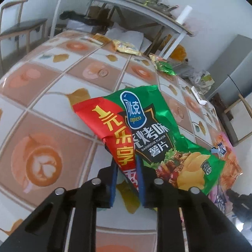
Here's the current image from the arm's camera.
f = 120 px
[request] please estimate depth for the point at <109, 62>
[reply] 26.0 cm
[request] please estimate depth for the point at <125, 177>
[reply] 12.6 cm
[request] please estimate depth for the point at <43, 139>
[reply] 10.8 cm
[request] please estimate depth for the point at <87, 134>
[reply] 13.7 cm
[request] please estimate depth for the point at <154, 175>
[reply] 8.6 cm
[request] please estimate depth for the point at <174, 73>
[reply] 35.8 cm
